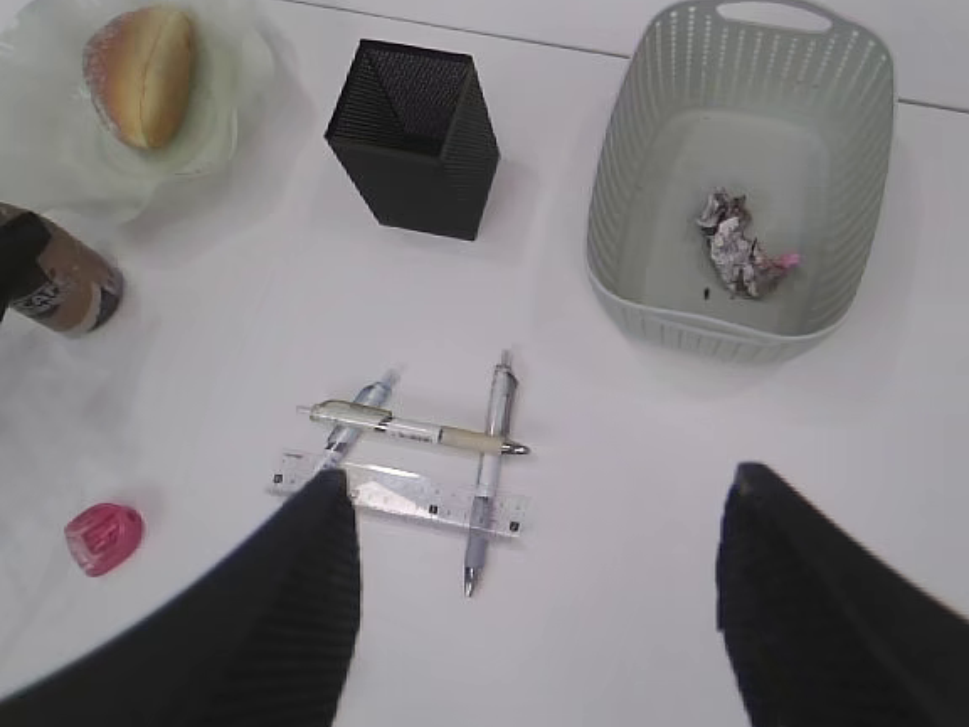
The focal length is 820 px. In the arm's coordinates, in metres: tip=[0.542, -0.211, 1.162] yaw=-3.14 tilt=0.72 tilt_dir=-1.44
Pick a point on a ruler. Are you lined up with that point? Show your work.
Ruler: pixel (382, 490)
Spot straight below the gripper: (595, 545)
Gap right in the image ≈ -0.130 m
Gap up in the image ≈ 0.034 m
Image right, in the arm's axes = (cos(yaw), sin(yaw)) = (cos(-3.14), sin(-3.14)) = (-1.000, -0.002)
Image up, in the arm's axes = (-sin(yaw), cos(yaw)) = (0.002, -1.000)
Move = gap right · image right + gap up · image up = -0.130 · (-1.000, -0.002) + 0.034 · (0.002, -1.000) = (0.130, -0.034) m
New position = tip + move = (0.542, -0.211) + (0.130, -0.034) = (0.672, -0.245) m
Distance to move = √(0.130² + (-0.034)²) = 0.134 m
Lined up (within 0.02 m)? 0.134 ≥ 0.02, so no
